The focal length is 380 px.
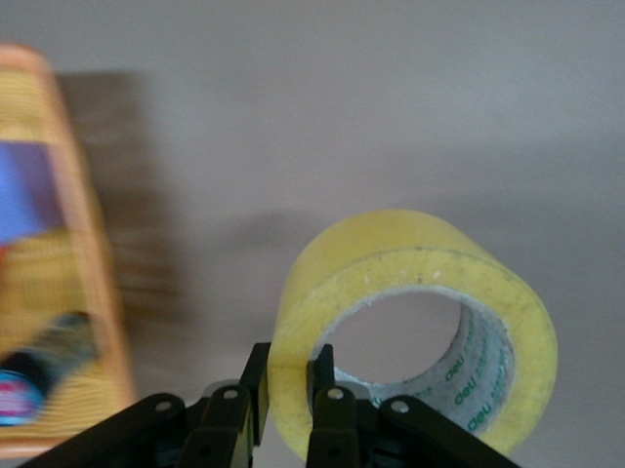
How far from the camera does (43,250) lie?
305 millimetres

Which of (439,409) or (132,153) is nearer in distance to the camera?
(439,409)

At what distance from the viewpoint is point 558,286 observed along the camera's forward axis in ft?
1.08

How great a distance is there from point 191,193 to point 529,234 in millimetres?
285

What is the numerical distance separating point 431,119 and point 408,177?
4.8 centimetres

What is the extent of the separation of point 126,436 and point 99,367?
254mm

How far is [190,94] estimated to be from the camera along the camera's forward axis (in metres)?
0.29

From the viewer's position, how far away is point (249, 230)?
31.6 cm

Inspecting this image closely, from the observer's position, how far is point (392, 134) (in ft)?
0.98

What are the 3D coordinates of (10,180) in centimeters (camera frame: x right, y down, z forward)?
(-19.3, -3.6, 23.7)

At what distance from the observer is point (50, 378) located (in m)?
0.26

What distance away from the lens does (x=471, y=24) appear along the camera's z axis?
0.28 metres

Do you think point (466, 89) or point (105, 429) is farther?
point (466, 89)

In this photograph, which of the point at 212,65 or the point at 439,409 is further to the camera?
the point at 212,65

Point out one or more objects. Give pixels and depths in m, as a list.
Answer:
- tape (409, 327): 0.338 m

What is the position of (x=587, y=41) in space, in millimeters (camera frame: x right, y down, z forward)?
(207, -150, 286)

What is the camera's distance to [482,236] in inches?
12.57
